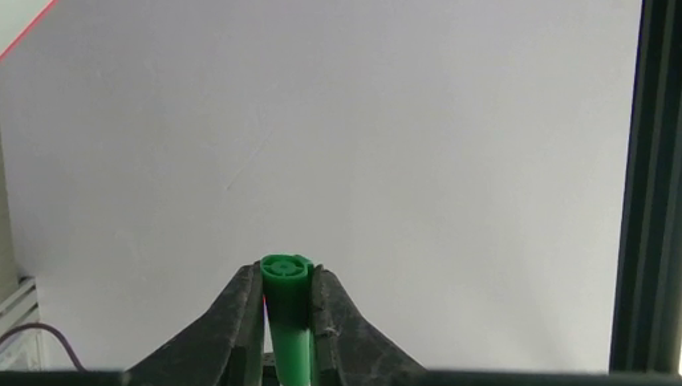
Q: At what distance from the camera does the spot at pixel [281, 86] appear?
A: 81.1 centimeters
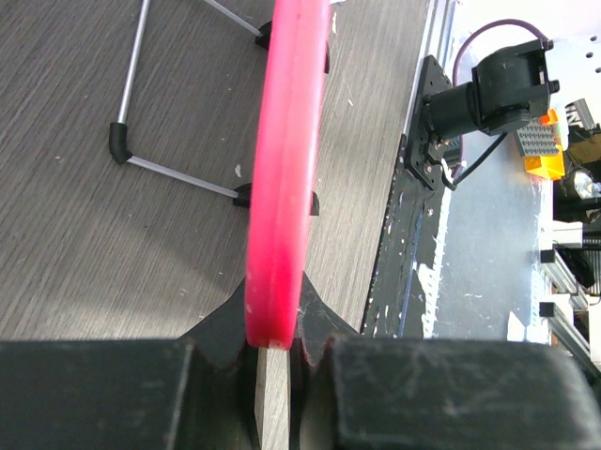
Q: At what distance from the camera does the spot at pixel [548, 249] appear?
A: 88.2 centimeters
